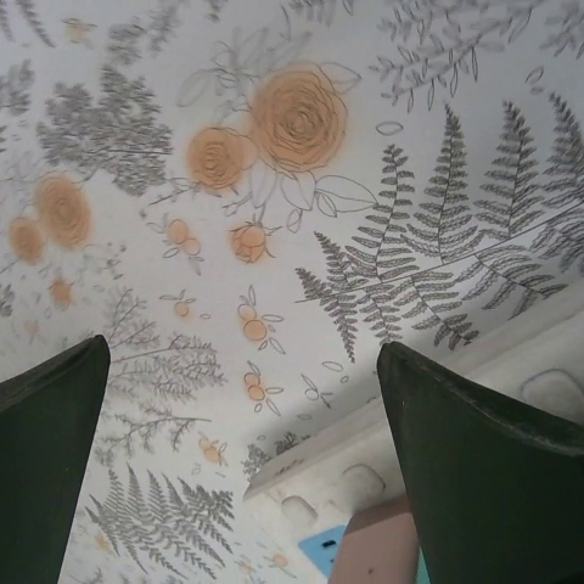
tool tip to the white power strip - 10.0 centimeters
